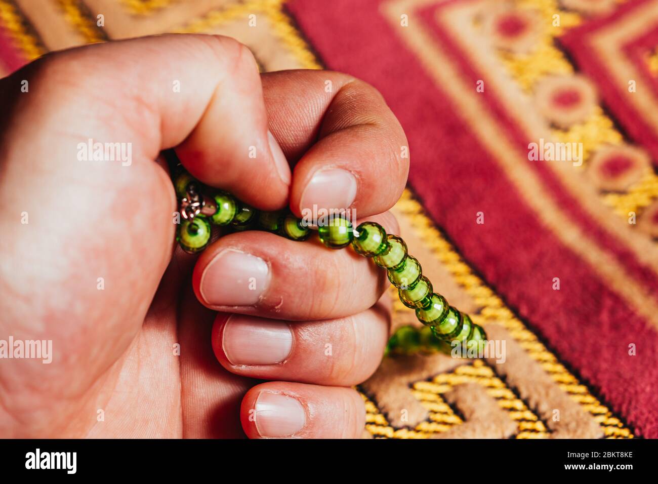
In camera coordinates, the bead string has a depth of 23 cm.
